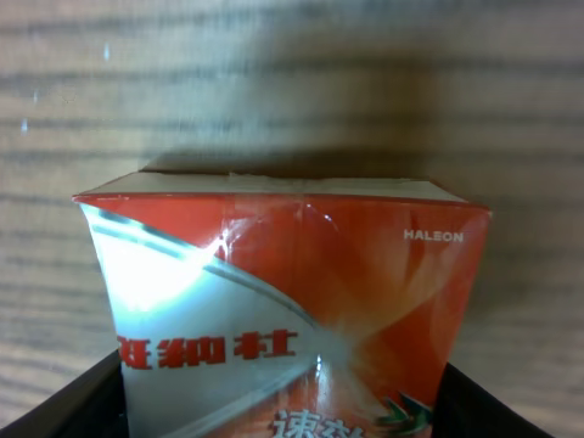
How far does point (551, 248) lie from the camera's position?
9.6cm

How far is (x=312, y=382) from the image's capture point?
0.069 metres

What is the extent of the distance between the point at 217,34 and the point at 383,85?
0.124ft

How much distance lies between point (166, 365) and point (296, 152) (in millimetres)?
53

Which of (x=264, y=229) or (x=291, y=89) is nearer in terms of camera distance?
(x=264, y=229)

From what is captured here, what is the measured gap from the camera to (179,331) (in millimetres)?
65

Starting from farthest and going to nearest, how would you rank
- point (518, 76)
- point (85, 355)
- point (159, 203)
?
point (85, 355) → point (518, 76) → point (159, 203)

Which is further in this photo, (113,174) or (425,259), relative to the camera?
(113,174)

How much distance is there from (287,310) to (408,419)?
31 millimetres

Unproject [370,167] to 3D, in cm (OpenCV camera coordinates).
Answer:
(1.8, -1.2, 9.2)

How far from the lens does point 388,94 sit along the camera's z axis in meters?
0.087

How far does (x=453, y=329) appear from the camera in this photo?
7.0 centimetres

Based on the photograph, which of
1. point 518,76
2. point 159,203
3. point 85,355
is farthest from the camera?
point 85,355

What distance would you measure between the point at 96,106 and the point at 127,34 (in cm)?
1.8

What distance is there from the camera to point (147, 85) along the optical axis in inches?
3.51

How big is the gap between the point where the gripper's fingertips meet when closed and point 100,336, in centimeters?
5.5

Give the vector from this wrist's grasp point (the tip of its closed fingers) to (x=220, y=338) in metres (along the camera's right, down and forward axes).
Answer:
(-0.007, -0.014, -0.029)

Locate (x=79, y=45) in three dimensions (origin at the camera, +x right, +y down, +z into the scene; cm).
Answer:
(-4.9, -4.0, 8.7)

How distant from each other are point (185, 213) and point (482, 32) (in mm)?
70

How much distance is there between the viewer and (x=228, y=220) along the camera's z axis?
0.203ft

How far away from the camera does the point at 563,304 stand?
0.331 feet

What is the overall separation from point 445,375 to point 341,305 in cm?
2.6

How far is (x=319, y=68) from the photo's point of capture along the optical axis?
86 millimetres

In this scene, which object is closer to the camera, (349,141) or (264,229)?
(264,229)

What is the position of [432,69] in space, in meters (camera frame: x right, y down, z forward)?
(0.030, -0.032, 0.085)

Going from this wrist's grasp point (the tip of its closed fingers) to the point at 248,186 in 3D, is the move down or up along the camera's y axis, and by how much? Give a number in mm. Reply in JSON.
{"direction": "up", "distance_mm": 41}

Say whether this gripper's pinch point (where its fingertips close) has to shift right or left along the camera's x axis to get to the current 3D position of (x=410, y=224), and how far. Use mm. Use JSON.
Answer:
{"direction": "right", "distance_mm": 24}
